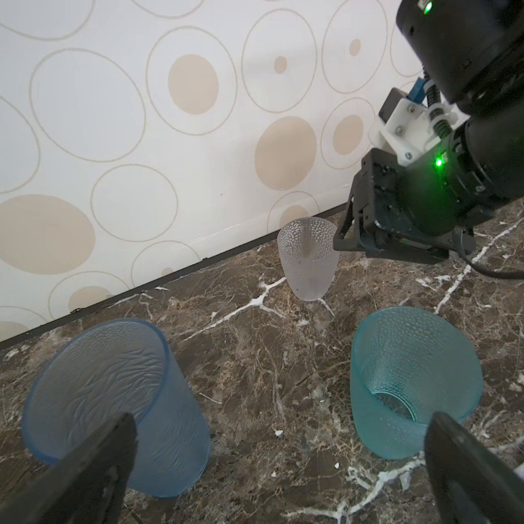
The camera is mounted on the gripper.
Making a two-panel strip of the teal tumbler at (415, 366) and the blue tumbler at (115, 372) arranged as they are in the photo, which panel goes on the right, the blue tumbler at (115, 372) or the teal tumbler at (415, 366)? The teal tumbler.
To lose sight of the blue tumbler at (115, 372) as quickly as possible by panning, which way should the camera go, left or right? Right.
Would you need to add to the teal tumbler at (415, 366)'s x-coordinate to reach the centre's x? No.
